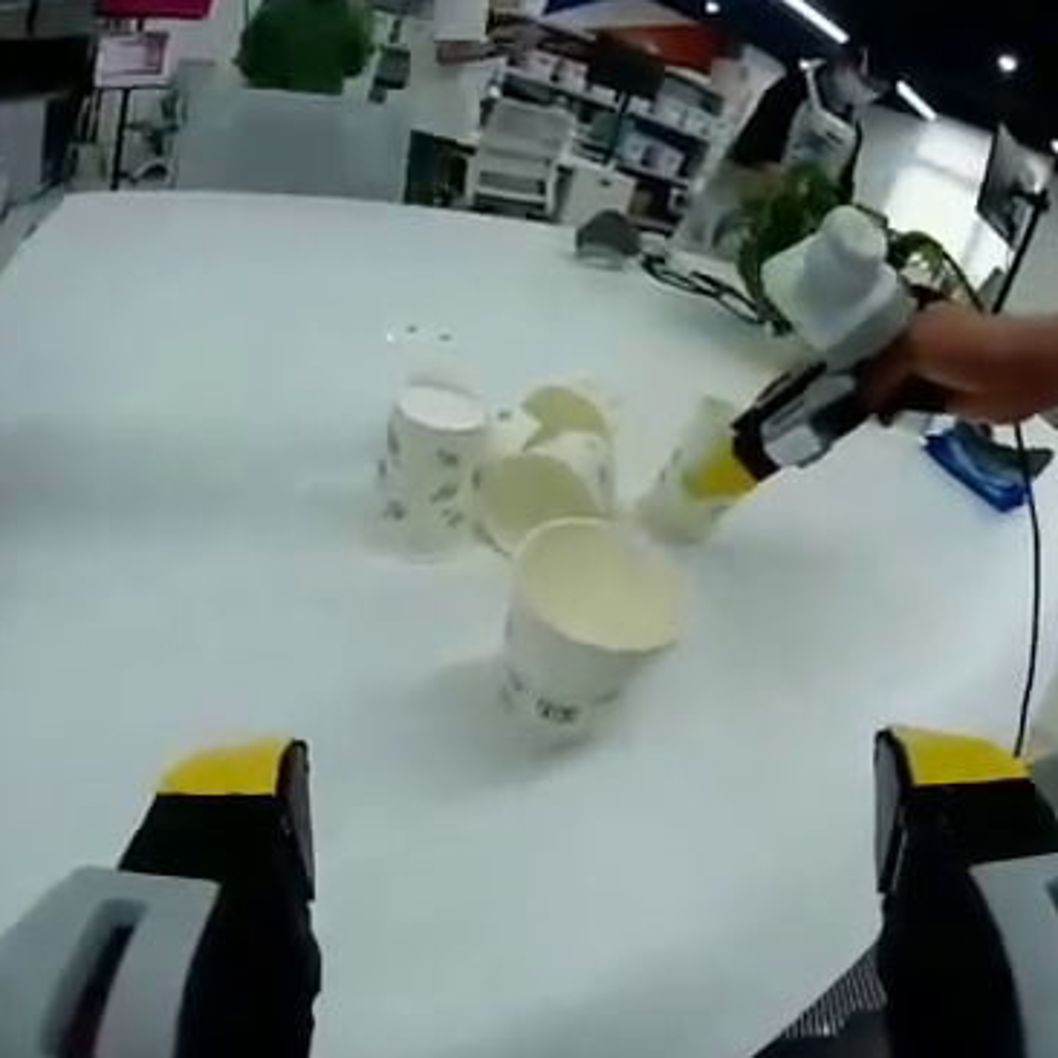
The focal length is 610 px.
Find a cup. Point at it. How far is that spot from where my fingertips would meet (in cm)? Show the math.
Where the fingertips would meet: at (577, 695), depth ~ 12.4 cm
Cup: at (594, 605), depth ~ 24.7 cm
Forward = object depth - fingertip depth = 24.7 - 12.4 = 12.3 cm
Right of the fingertips ~ 0.4 cm
Down from the fingertips ~ 0.9 cm
Distance = sqrt(forward**2 + right**2 + down**2) = sqrt(12.3**2 + 0.4**2 + 0.9**2) = 12.3 cm
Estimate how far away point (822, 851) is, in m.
0.25
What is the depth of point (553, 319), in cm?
75.6
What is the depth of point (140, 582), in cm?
25.8
